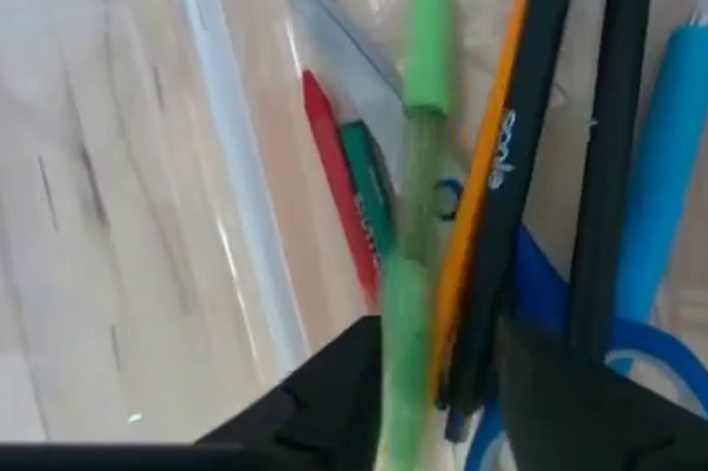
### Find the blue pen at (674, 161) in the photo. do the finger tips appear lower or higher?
In the photo, the finger tips appear lower than the blue pen at (674, 161).

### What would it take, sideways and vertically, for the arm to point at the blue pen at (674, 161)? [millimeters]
Shift it 57 millimeters to the right and 29 millimeters up.

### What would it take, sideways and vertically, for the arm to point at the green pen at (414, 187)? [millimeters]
Shift it 4 millimeters to the left and 18 millimeters up.

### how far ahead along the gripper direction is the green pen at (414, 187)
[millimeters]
That'd be 50 millimeters.

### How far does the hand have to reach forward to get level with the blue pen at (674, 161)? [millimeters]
35 millimeters from the fingertips.

